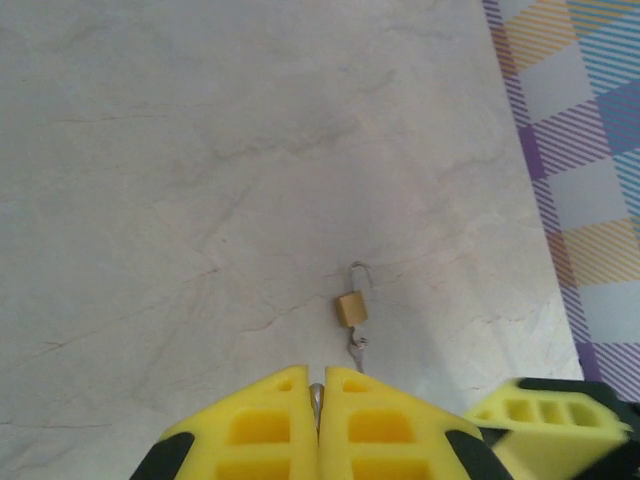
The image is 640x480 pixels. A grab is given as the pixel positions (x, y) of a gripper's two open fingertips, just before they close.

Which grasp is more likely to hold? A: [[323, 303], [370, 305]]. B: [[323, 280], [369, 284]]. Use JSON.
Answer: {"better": "A", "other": "slips"}

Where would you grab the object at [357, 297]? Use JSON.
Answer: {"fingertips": [[311, 298], [380, 317]]}

